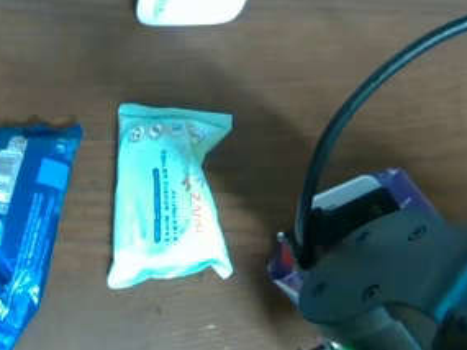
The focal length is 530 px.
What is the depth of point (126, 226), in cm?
35.4
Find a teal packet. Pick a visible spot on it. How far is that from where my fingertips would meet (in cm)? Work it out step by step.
Where the fingertips would meet: pixel (171, 336), depth ≈ 9.5 cm
Teal packet: pixel (169, 244), depth ≈ 34.2 cm
Forward = object depth − fingertip depth = 34.2 − 9.5 = 24.7 cm
Right of the fingertips ≈ -0.4 cm
Down from the fingertips ≈ 2.8 cm
Total distance = √(forward² + right² + down²) = √(24.7² + (-0.4)² + 2.8²) = 24.9 cm
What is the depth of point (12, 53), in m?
0.40
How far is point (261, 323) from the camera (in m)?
0.38
